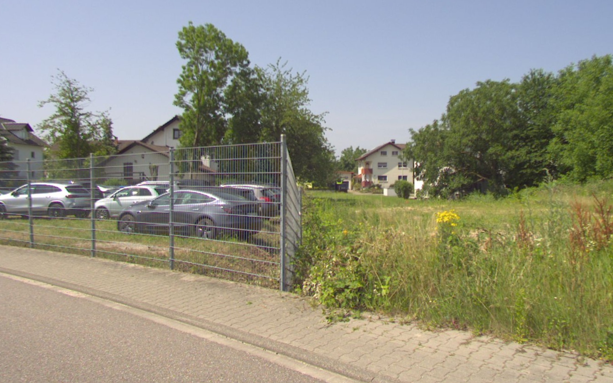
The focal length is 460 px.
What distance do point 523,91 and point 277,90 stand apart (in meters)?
23.8

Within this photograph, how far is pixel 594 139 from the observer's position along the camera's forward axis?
33.2m

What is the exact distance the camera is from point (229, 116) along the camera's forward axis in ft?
153

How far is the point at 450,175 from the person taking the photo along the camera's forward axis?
47011mm

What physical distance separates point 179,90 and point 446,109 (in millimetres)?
26310

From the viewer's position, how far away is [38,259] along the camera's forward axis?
905cm

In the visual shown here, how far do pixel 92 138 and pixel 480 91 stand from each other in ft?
126

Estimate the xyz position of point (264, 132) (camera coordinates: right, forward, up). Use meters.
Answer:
(-4.36, 47.22, 5.87)

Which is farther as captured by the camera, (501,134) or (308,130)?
(308,130)

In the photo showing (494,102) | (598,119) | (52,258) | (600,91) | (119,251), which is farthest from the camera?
(494,102)

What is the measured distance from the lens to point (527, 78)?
4244cm

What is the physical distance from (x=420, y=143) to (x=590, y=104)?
55.1ft

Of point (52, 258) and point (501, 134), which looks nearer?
point (52, 258)

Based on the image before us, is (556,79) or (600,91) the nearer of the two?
(600,91)

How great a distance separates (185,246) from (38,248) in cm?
335

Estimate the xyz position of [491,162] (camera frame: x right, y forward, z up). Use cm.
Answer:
(1847, 4573, 280)

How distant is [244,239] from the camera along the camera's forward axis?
499 inches

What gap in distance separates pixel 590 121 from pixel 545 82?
1019 centimetres

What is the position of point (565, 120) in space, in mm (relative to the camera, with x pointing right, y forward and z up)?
(21186, 37397, 5708)

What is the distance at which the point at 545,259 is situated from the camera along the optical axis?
526 cm

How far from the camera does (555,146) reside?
129 feet

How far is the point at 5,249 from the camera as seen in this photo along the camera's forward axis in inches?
421

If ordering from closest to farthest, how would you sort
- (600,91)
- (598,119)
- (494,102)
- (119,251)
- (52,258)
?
(52,258) → (119,251) → (598,119) → (600,91) → (494,102)
